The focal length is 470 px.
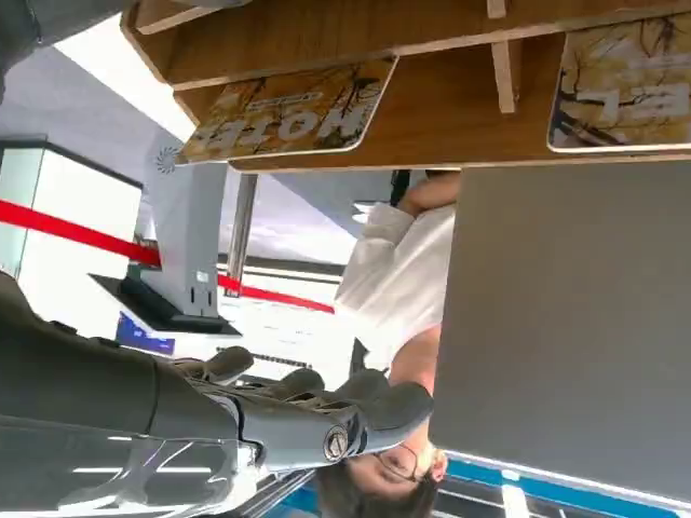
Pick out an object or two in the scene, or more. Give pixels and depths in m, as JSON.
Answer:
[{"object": "cards", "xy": [292, 107], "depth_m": 0.128}]

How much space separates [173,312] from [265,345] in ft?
17.773

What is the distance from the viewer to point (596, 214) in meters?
0.298

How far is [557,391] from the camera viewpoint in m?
0.264

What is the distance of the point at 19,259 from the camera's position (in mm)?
2671

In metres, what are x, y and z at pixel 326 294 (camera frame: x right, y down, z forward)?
(-0.274, 0.479, 6.398)

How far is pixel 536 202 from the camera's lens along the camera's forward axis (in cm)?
30.5

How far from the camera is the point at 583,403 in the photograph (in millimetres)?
260

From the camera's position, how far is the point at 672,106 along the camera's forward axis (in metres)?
0.084

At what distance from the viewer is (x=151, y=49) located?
0.150 m

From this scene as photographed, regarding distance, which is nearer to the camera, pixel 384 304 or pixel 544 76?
pixel 544 76

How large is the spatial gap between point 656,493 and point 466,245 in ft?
0.516

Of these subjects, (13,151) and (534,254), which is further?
(13,151)

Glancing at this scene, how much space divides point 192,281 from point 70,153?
2069 millimetres

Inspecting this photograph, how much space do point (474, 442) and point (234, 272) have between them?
1.780 metres

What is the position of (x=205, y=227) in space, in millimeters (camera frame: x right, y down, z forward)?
(-441, -100, 1439)

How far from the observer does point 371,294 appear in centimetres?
86.6
